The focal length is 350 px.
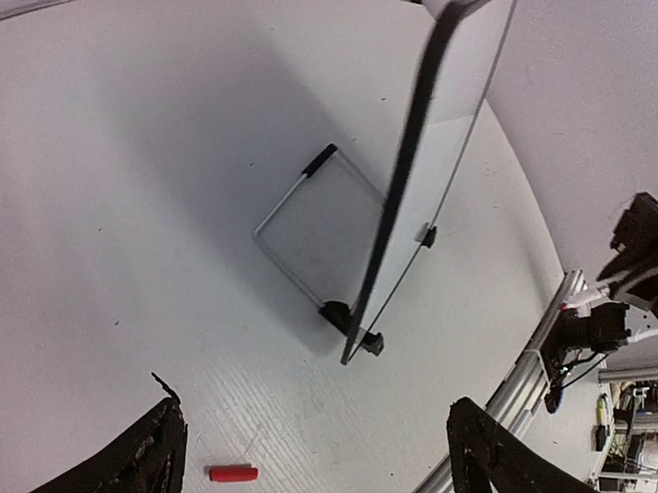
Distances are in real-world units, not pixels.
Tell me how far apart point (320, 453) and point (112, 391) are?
0.20m

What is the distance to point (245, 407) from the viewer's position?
280 millimetres

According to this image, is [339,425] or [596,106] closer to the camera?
[339,425]

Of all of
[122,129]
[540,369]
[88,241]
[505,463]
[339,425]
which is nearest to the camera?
[505,463]

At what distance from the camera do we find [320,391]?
31.8 cm

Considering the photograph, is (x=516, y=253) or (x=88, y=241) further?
(x=516, y=253)

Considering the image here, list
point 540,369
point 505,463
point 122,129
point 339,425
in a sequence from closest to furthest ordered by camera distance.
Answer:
point 505,463
point 122,129
point 339,425
point 540,369

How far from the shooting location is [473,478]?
7.6cm

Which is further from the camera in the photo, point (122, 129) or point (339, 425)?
point (339, 425)

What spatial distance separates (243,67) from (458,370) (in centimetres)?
46.6

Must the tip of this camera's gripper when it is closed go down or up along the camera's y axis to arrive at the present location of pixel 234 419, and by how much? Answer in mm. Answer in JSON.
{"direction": "down", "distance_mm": 105}

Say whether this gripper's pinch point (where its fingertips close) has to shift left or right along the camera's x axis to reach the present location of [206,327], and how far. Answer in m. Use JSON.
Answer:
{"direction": "left", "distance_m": 0.098}

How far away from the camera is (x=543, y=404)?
19.26 inches

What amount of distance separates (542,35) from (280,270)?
0.71 metres

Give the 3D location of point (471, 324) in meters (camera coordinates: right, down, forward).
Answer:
(0.211, 0.118, 0.450)

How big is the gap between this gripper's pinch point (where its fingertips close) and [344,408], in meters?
0.26

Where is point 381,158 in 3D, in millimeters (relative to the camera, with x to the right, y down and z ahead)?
(80, -106, 442)

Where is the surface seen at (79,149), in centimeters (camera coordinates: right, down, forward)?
(-22.1, -8.3, 26.2)

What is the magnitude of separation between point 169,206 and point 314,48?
12.09 inches

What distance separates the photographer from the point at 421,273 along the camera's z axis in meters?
0.42

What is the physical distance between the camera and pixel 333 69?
1.464 ft

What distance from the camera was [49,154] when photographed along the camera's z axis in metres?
0.25

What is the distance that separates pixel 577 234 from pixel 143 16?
2.875 feet

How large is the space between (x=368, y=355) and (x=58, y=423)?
305 mm

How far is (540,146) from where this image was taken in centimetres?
63.4

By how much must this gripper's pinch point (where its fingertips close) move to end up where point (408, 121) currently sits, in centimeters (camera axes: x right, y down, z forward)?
(2.7, -8.9, 0.9)

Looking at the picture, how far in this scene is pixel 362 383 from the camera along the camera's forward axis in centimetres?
34.3
